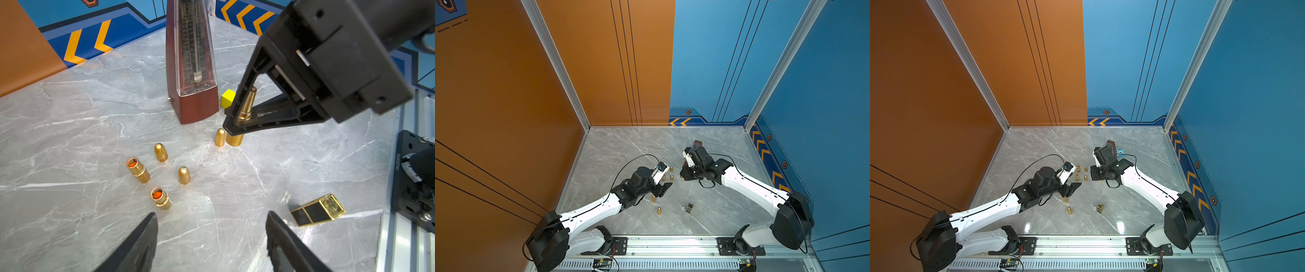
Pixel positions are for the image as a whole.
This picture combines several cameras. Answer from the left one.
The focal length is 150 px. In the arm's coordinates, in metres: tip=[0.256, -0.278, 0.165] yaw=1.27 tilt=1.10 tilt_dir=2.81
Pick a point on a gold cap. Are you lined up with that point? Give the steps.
Gold cap: pixel (161, 153)
Where the gripper would land, going straight down: (205, 238)
Offset right in the picture ≈ -0.079 m
Offset up in the picture ≈ 0.110 m
Picture right, in the arm's axes = (cos(yaw), sin(yaw)) = (cos(1.27), sin(1.27)) = (0.296, 0.955)
Picture up, in the arm's axes = (-sin(yaw), cos(yaw)) = (-0.955, 0.296)
Move = offset right × picture right + offset up × picture up = -0.079 × (0.296, 0.955) + 0.110 × (-0.955, 0.296) = (-0.128, -0.043) m
New position = tip + move = (0.256, -0.278) + (-0.128, -0.043) = (0.128, -0.321) m
Distance to move = √((-0.128)² + (-0.043)²) = 0.135 m
Lined up (within 0.02 m)? 0.135 ≥ 0.02, so no
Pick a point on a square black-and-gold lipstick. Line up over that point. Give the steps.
Square black-and-gold lipstick: pixel (317, 209)
Where the gripper would land, going straight down: (205, 238)
Offset right in the picture ≈ 0.137 m
Offset up in the picture ≈ 0.025 m
Picture right, in the arm's axes = (cos(yaw), sin(yaw)) = (cos(1.27), sin(1.27)) = (0.296, 0.955)
Picture up, in the arm's axes = (-sin(yaw), cos(yaw)) = (-0.955, 0.296)
Move = offset right × picture right + offset up × picture up = 0.137 × (0.296, 0.955) + 0.025 × (-0.955, 0.296) = (0.017, 0.138) m
New position = tip + move = (0.256, -0.278) + (0.017, 0.138) = (0.273, -0.140) m
Distance to move = √(0.017² + 0.138²) = 0.139 m
Lined up before moving (within 0.02 m)? 0.139 ≥ 0.02, so no
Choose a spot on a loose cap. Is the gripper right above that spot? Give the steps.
Loose cap: pixel (219, 137)
Where the gripper would land, going straight down: (205, 238)
Offset right in the picture ≈ 0.021 m
Offset up in the picture ≈ 0.144 m
Picture right, in the arm's axes = (cos(yaw), sin(yaw)) = (cos(1.27), sin(1.27)) = (0.296, 0.955)
Picture up, in the arm's axes = (-sin(yaw), cos(yaw)) = (-0.955, 0.296)
Move = offset right × picture right + offset up × picture up = 0.021 × (0.296, 0.955) + 0.144 × (-0.955, 0.296) = (-0.131, 0.063) m
New position = tip + move = (0.256, -0.278) + (-0.131, 0.063) = (0.125, -0.215) m
Distance to move = √((-0.131)² + 0.063²) = 0.145 m
Lined up (within 0.02 m)? 0.145 ≥ 0.02, so no
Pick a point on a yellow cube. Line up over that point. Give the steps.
Yellow cube: pixel (228, 97)
Where the gripper would land, going straight down: (205, 238)
Offset right in the picture ≈ 0.040 m
Offset up in the picture ≈ 0.238 m
Picture right, in the arm's axes = (cos(yaw), sin(yaw)) = (cos(1.27), sin(1.27)) = (0.296, 0.955)
Picture up, in the arm's axes = (-sin(yaw), cos(yaw)) = (-0.955, 0.296)
Move = offset right × picture right + offset up × picture up = 0.040 × (0.296, 0.955) + 0.238 × (-0.955, 0.296) = (-0.215, 0.109) m
New position = tip + move = (0.256, -0.278) + (-0.215, 0.109) = (0.041, -0.169) m
Distance to move = √((-0.215)² + 0.109²) = 0.241 m
Lined up before moving (within 0.02 m)? 0.241 ≥ 0.02, so no
